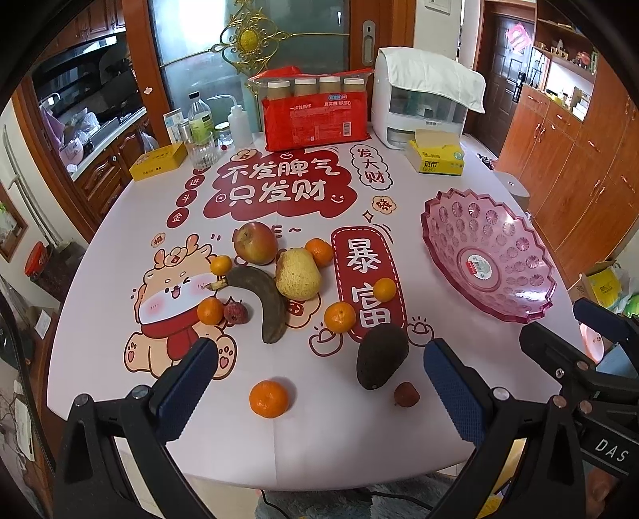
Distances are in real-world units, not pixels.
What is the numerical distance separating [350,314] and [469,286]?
0.700 feet

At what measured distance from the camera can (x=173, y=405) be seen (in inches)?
2.60

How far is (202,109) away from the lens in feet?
1.82

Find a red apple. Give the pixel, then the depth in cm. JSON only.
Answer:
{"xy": [255, 242], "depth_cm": 35.1}

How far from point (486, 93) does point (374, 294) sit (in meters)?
3.40

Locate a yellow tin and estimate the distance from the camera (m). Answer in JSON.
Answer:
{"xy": [157, 161], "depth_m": 0.571}

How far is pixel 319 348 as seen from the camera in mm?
310

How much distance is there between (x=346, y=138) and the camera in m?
0.61

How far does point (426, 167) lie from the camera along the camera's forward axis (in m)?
0.52

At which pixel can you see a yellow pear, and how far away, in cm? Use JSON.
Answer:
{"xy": [297, 274], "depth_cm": 30.3}

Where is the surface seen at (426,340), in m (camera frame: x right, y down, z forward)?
(0.151, 0.097, 0.309)

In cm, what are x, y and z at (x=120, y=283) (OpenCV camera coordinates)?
(-39.4, 2.6, 37.2)

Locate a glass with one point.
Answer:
(203, 155)

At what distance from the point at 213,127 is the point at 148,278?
503mm

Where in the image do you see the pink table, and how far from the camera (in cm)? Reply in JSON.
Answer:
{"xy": [320, 447], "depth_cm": 23.6}

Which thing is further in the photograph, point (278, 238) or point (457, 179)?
point (457, 179)

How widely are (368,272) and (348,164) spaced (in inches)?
12.62

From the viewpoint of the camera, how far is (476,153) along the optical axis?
213.2 cm

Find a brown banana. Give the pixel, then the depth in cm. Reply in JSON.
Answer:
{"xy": [265, 300], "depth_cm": 32.5}

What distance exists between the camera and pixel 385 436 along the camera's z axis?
24.0 centimetres

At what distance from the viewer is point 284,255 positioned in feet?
1.05

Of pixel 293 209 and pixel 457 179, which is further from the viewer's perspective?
pixel 457 179
